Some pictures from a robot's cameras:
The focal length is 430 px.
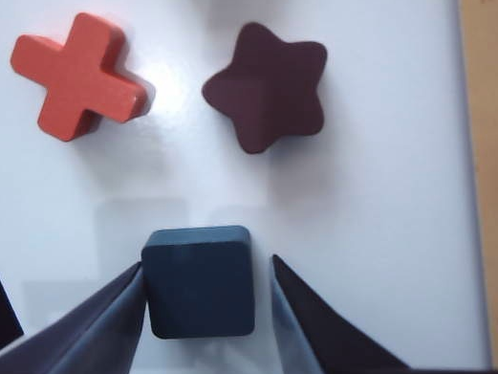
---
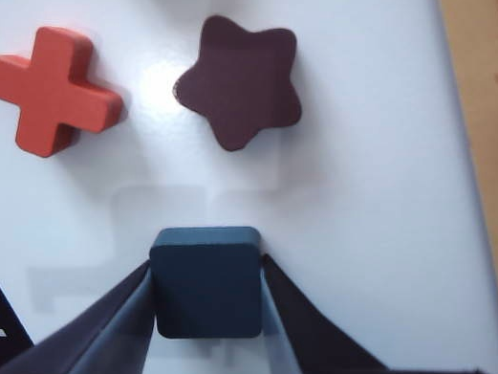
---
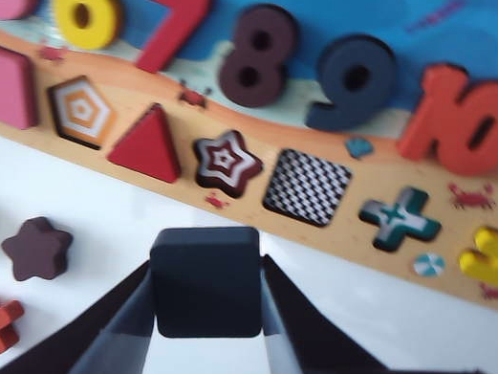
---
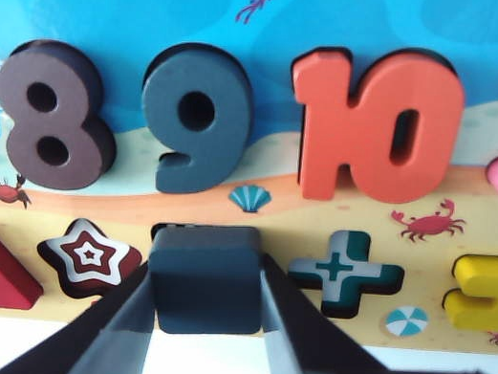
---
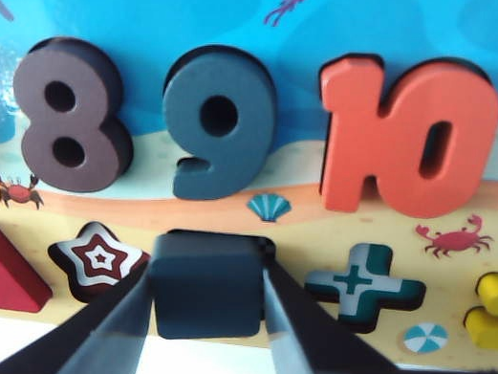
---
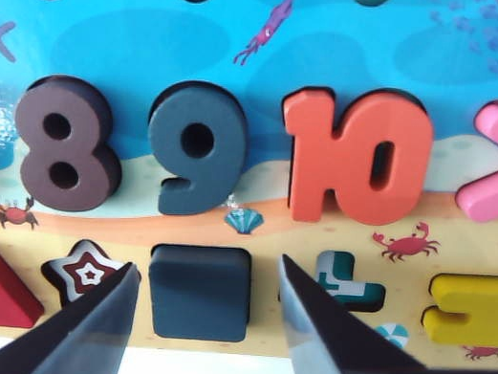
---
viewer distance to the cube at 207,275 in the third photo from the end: 120mm
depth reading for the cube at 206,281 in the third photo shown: 111mm
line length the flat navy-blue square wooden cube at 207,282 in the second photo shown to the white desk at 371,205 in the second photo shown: 56mm
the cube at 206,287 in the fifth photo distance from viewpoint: 116mm
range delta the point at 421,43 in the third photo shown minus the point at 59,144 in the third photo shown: -54mm
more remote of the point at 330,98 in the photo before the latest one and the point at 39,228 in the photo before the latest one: the point at 39,228 in the photo before the latest one
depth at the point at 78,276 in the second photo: 151mm
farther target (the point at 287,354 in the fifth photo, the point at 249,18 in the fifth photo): the point at 249,18 in the fifth photo
